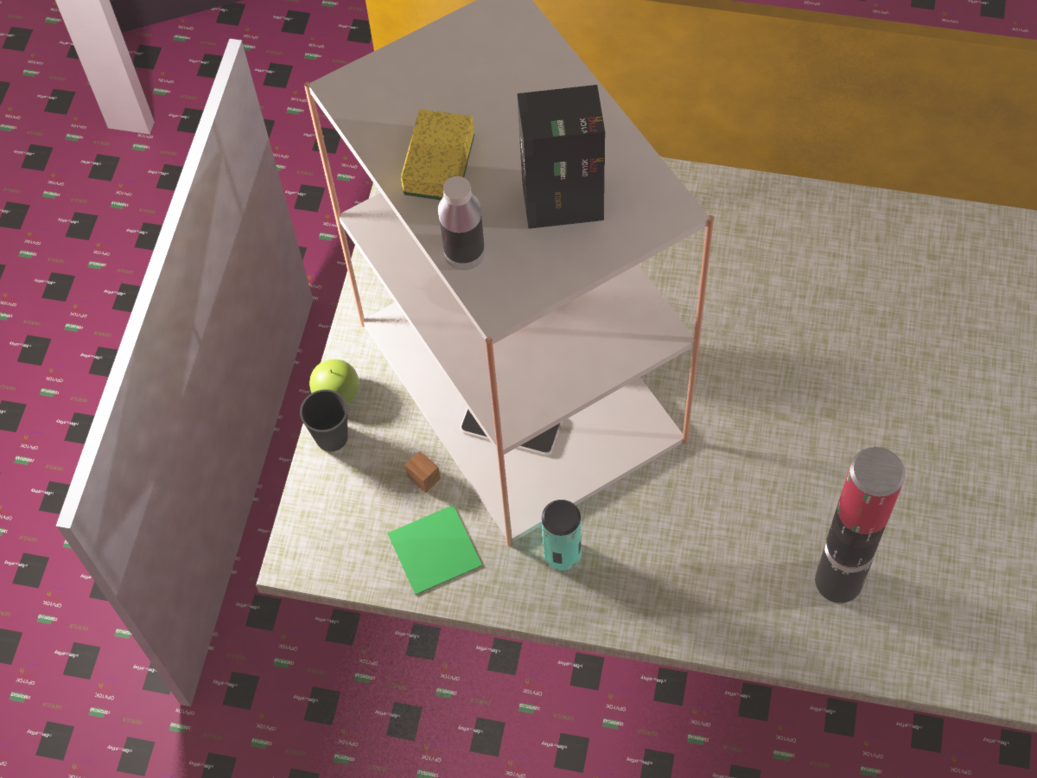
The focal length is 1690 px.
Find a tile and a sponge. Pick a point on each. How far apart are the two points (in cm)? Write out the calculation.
Tile: pixel (434, 549), depth ≈ 239.7 cm
Sponge: pixel (436, 152), depth ≈ 196.5 cm
Gap in the image plane ≈ 50.4 cm
Depth gap = 239.7 - 196.5 = 43.2 cm
Straight-line distance = sqrt(gap in the image plane^2 + depth gap^2) = sqrt(50.4^2 + 43.2^2) = 66.4 cm
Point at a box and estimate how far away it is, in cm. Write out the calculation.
Pixel: (562, 156)
Edge pixels: (521, 159), (604, 154)
Span in pixels = sqrt((604 - 521)^2 + (159 - 154)^2) = 83 px
Real span ≈ 9.1 cm
Depth = focal length * real span / span in pixels = 1690 * 9.1 / 83 = 185.3 cm
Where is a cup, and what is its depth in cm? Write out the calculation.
Pixel: (326, 418)
Edge pixels: (324, 389), (324, 449)
Span in pixels = 449 - 389 = 60 px
Real span ≈ 8.8 cm
Depth = focal length * real span / span in pixels = 1690 * 8.8 / 60 = 247.9 cm
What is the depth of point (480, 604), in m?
2.358
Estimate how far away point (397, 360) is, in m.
2.532
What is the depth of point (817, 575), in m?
2.332
